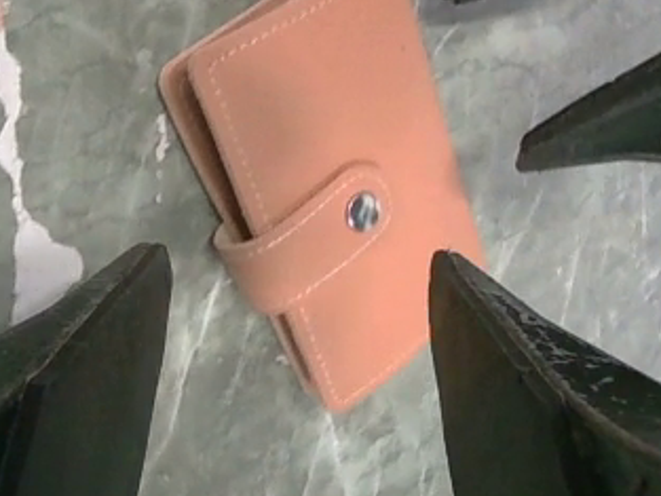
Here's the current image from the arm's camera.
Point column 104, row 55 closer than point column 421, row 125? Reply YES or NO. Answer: YES.
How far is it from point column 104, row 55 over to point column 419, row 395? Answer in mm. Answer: Approximately 156 mm.
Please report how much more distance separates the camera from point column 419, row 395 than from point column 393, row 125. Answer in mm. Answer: Approximately 65 mm.
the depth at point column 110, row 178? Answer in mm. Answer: Approximately 183 mm.
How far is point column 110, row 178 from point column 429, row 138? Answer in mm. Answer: Approximately 88 mm.
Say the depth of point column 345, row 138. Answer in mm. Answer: Approximately 202 mm.
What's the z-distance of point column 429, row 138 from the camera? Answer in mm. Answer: Approximately 225 mm.
